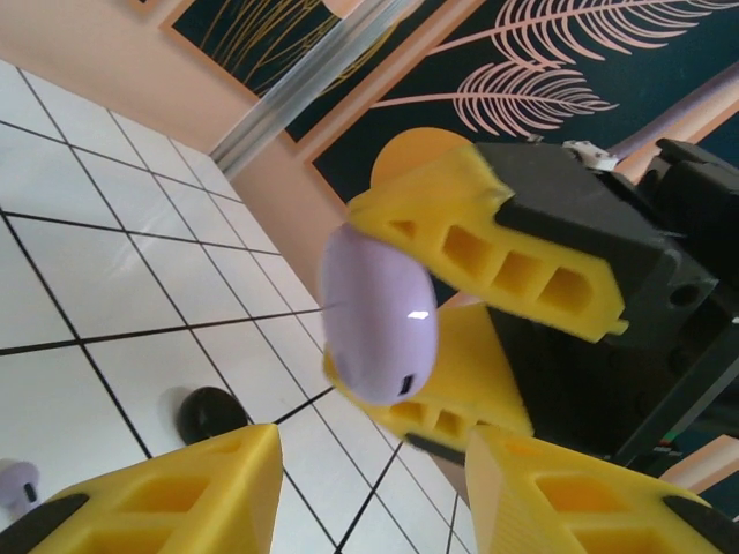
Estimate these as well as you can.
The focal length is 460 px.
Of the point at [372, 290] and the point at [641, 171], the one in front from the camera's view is the point at [372, 290].
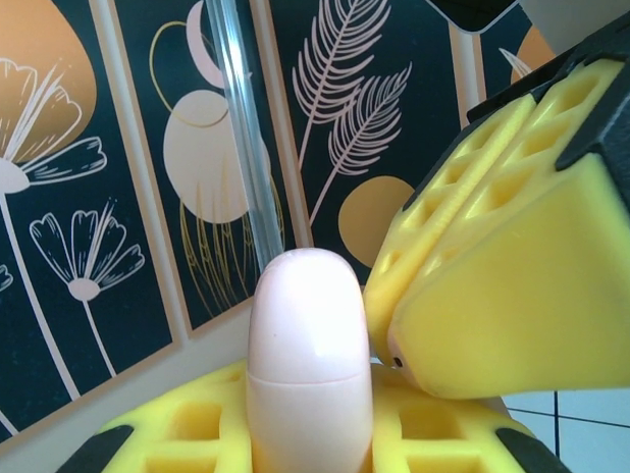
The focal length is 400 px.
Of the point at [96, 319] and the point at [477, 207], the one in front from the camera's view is the point at [477, 207].
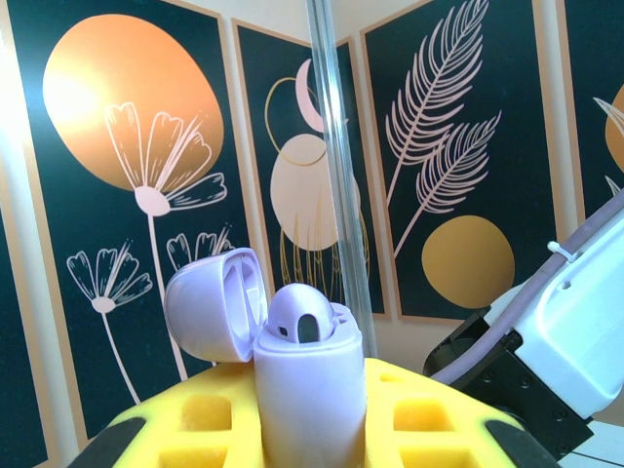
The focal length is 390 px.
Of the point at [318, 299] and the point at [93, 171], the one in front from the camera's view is the point at [318, 299].
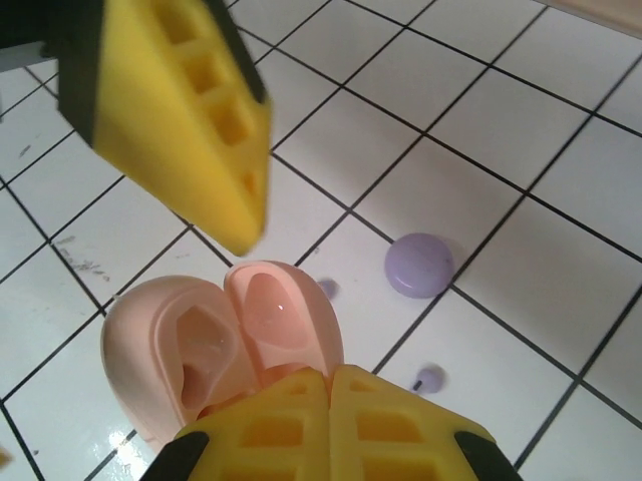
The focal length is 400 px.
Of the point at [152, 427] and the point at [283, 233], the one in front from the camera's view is the point at [152, 427].
